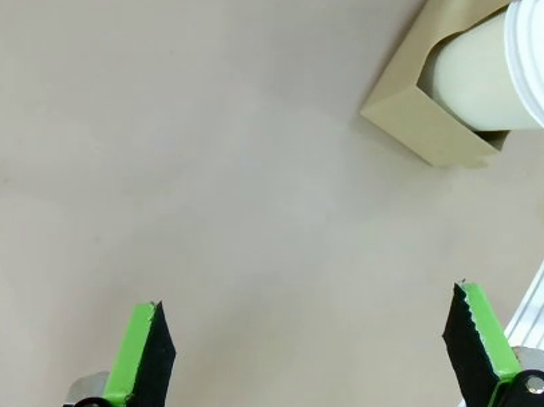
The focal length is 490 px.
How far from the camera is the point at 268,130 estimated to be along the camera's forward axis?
14.69 inches

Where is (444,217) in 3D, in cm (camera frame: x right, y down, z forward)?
(15.0, 1.3, 40.6)

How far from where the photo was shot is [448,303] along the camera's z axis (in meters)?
0.405

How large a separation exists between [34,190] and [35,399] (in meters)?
0.161

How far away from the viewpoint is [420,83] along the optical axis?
0.338 m

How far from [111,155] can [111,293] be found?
0.334ft

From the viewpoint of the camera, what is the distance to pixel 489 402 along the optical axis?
97mm

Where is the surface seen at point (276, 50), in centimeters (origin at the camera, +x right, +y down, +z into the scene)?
(0.3, -12.3, 37.7)

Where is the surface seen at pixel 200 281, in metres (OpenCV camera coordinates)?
(-0.054, 0.059, 0.357)

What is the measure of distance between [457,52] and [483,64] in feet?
0.112

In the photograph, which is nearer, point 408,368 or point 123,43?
point 123,43

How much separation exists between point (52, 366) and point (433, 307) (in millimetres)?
316

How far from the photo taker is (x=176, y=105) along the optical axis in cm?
35.8

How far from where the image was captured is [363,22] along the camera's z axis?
1.297ft

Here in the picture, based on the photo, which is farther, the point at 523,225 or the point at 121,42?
the point at 523,225

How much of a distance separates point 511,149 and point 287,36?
23.8 centimetres

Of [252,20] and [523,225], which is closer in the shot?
[252,20]

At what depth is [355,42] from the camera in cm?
39.2

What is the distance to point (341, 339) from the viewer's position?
381 mm

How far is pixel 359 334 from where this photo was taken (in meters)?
0.384

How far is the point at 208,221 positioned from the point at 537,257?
12.62 inches
